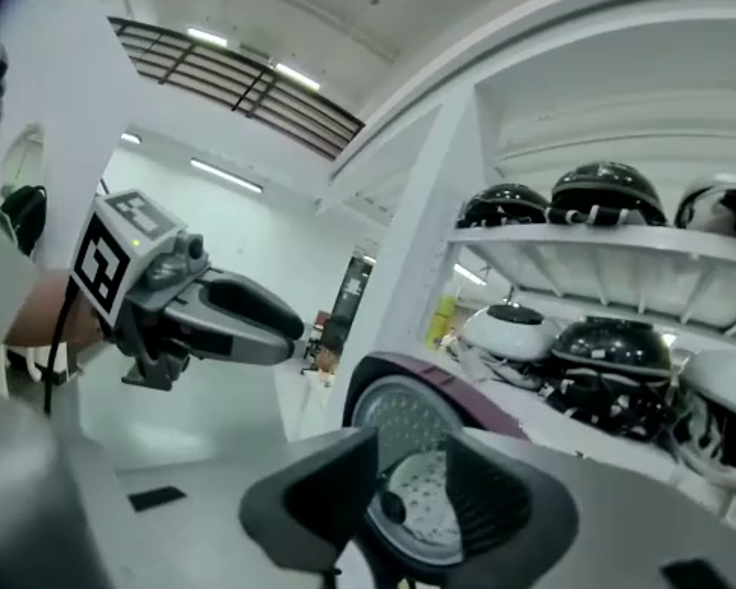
Question: The point at [603, 243] is how far from the point at [433, 144]?
A) 81.3 cm B) 43.1 cm
Answer: A)

Question: Estimate how far from the lens the point at [577, 357] is.
A) 71.1 cm B) 32.5 cm
Answer: B)

Question: Guess how far the point at [433, 144] is from the lens.
A) 164.4 cm B) 89.1 cm C) 303.2 cm D) 48.3 cm
Answer: B)

Question: Relative to the camera, is the point at [231, 336] farther off than the point at [352, 368]?
A) No B) Yes
Answer: A)

Question: I wonder if the point at [534, 337] is further away from the camera than the point at [603, 243].
A) No B) Yes
Answer: B)

Question: Could you estimate how far the point at [622, 304] is from the camera?
A) 17.0 cm B) 9.4 cm C) 55.6 cm D) 30.7 cm
Answer: C)

Question: Say how far the point at [231, 336] is from the point at [577, 357].
A) 103.1 cm B) 196.3 cm C) 54.2 cm
Answer: C)

